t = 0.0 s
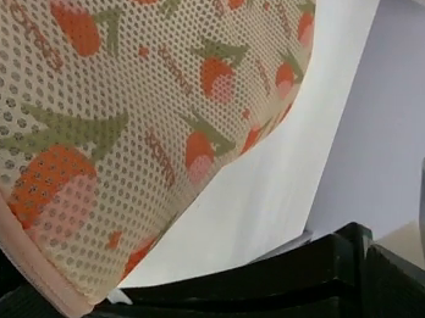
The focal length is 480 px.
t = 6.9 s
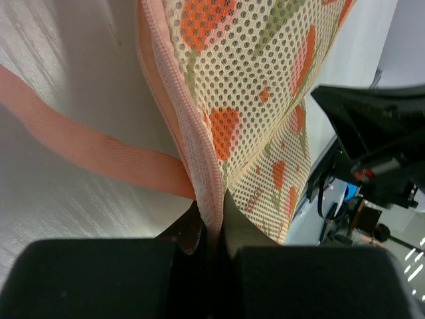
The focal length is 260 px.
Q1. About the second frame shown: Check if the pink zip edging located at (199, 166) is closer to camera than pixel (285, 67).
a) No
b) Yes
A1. b) Yes

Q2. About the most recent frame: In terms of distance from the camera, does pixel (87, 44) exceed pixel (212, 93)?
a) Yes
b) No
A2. b) No

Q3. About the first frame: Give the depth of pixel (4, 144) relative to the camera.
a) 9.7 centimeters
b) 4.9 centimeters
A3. a) 9.7 centimeters

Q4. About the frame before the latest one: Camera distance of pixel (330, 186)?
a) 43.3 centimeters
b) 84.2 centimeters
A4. b) 84.2 centimeters

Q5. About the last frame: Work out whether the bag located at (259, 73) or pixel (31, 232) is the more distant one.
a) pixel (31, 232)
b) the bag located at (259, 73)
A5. b) the bag located at (259, 73)

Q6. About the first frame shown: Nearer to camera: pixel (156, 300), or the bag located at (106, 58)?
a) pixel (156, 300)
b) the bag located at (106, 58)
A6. b) the bag located at (106, 58)

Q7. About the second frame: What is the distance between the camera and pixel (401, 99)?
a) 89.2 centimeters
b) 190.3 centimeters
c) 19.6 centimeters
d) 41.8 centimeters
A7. c) 19.6 centimeters

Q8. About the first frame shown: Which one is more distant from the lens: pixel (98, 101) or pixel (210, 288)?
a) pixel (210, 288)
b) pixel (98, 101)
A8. a) pixel (210, 288)

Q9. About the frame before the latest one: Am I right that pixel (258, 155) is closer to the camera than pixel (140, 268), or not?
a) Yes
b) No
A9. b) No

